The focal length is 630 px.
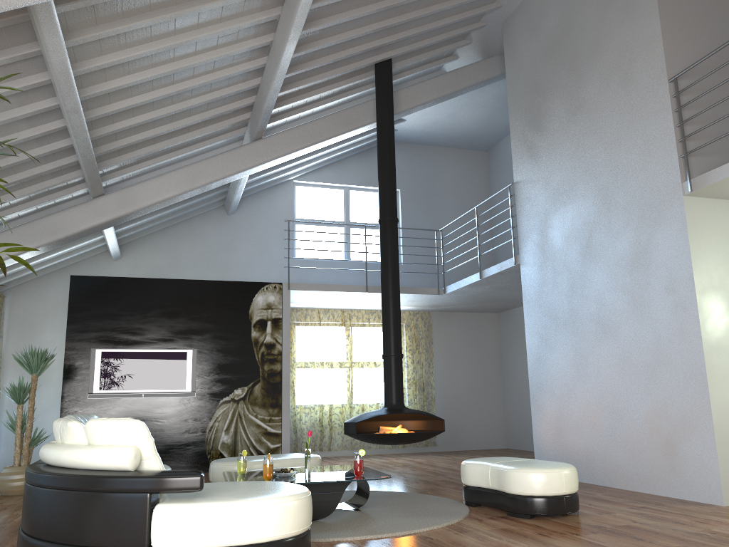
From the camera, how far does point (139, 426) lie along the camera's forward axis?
329cm

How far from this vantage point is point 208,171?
758 centimetres

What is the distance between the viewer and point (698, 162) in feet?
18.0

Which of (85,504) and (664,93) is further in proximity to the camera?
(664,93)

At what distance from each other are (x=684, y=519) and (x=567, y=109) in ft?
14.4

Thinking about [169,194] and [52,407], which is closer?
[169,194]

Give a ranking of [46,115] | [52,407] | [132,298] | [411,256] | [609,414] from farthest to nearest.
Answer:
[411,256]
[52,407]
[132,298]
[609,414]
[46,115]

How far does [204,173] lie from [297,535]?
5.23 metres

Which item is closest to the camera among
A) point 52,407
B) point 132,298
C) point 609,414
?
point 609,414

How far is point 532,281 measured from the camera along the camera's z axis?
7499 millimetres

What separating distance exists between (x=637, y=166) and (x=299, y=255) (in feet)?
21.5

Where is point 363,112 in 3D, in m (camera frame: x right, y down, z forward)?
(-0.01, -2.14, 8.37)

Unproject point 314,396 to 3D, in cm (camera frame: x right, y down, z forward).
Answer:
(-122, 298, 1532)

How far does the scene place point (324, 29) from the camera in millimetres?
6482

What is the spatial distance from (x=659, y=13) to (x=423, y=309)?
21.7 ft

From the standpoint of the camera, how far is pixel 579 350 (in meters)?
6.60

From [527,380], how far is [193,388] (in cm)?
573

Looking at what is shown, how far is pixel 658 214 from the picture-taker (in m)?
5.62

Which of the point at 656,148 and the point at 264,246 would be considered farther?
the point at 264,246

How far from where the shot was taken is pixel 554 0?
731 centimetres

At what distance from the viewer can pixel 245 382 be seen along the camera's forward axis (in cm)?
878

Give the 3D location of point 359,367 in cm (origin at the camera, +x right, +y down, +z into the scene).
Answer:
(-14, 241, 1627)

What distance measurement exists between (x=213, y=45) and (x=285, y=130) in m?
2.29
